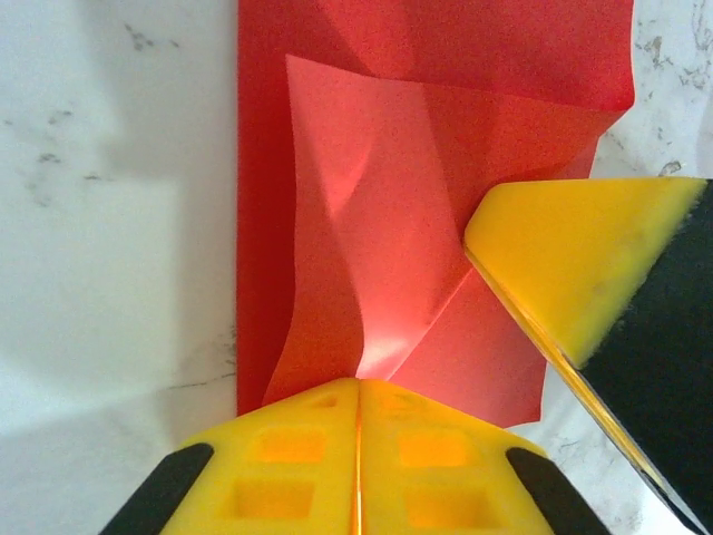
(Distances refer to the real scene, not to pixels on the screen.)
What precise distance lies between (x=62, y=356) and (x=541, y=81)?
0.11 m

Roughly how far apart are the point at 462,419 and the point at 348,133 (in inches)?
2.03

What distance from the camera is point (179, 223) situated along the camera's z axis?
0.216 ft

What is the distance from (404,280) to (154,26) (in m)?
0.06

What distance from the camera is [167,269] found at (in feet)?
0.22

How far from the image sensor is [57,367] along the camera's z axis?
63 mm

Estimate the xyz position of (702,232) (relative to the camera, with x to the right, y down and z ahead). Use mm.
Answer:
(53, -5, 66)

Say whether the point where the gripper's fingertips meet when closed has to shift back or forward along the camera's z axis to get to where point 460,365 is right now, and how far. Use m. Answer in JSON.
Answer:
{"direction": "forward", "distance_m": 0.018}

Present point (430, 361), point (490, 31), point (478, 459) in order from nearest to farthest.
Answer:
point (478, 459), point (490, 31), point (430, 361)

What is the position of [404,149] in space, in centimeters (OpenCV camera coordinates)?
(0.9, -2.2, 8.2)

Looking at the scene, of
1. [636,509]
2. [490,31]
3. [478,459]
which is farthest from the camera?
[636,509]

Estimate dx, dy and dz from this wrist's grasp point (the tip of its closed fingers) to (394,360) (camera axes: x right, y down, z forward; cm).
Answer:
(0.8, -0.8, 0.3)

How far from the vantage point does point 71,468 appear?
6.9 cm

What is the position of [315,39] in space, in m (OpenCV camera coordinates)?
(-0.006, -0.035, 0.067)

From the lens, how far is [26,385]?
61 mm

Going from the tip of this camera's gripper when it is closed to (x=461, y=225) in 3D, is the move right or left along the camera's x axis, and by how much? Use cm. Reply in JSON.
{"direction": "right", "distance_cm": 2.3}

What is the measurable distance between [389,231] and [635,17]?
8.8 centimetres

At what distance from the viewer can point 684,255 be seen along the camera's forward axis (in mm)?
67

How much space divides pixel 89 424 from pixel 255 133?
5.2cm

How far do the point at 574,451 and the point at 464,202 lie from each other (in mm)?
133

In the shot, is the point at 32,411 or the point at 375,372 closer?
the point at 32,411

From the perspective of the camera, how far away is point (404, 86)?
78 millimetres

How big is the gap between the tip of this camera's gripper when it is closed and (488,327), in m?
0.04

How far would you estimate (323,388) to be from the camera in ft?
0.27

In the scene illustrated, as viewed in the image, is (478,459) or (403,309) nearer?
(478,459)

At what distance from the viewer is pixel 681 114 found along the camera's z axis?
13.6 centimetres
